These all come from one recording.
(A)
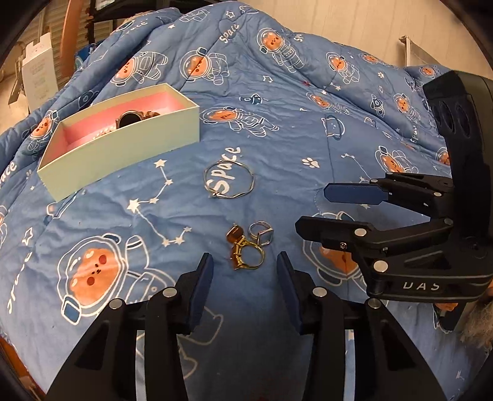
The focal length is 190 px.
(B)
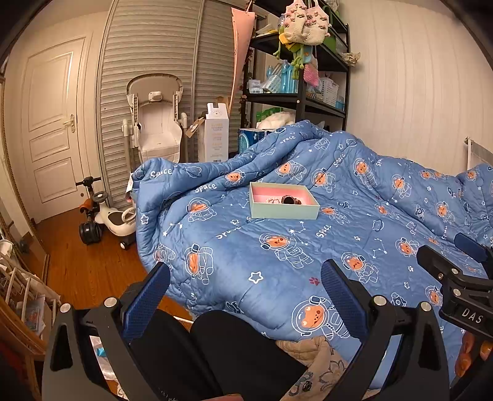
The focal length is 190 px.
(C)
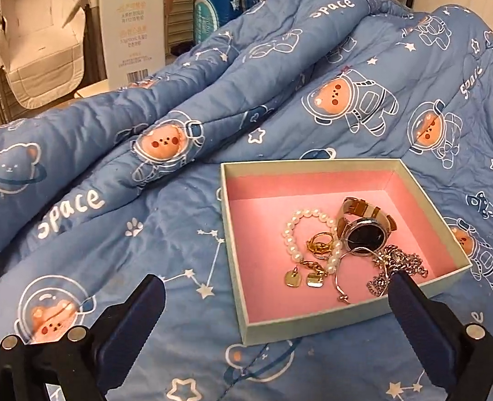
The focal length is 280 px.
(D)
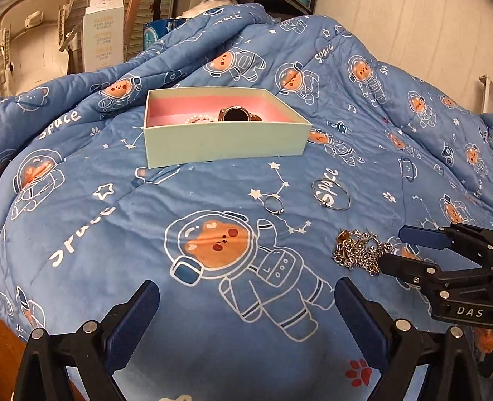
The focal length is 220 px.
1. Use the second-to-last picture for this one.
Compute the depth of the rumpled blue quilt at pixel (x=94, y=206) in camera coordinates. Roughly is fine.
Around 23 cm.
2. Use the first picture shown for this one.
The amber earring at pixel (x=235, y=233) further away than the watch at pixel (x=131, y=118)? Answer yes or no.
No.
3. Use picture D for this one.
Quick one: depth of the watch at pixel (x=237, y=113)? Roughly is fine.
The watch at pixel (x=237, y=113) sits about 29 cm away.
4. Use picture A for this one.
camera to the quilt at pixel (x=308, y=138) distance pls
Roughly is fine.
Maybe 25 cm.
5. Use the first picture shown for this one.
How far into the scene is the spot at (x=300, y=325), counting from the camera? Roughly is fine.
Somewhere near 6 cm.
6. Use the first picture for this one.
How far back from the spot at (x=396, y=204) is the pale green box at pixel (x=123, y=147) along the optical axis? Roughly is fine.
I'd say 4 cm.
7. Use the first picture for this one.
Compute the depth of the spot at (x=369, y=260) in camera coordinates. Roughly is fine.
It's about 8 cm away.
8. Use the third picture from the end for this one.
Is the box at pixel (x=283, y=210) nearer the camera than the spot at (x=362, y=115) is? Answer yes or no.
Yes.
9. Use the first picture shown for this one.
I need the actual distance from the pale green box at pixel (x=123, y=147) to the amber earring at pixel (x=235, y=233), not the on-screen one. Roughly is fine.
I get 15 cm.
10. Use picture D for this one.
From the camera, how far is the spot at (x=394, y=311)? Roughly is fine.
13 cm.
